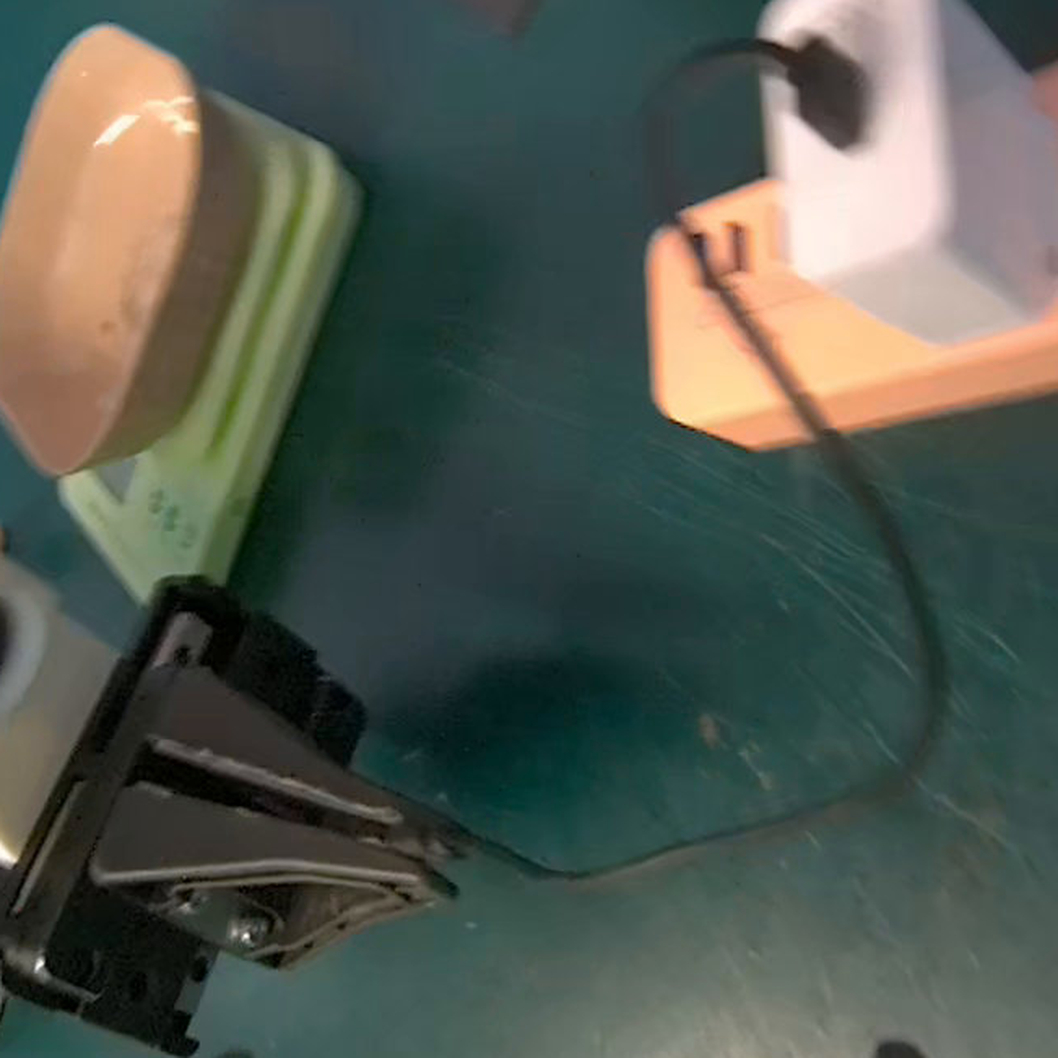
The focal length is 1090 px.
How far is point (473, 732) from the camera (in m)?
0.333
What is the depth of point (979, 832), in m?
0.230
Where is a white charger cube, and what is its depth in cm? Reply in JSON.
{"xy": [922, 215], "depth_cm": 17.2}
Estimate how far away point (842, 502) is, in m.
0.261
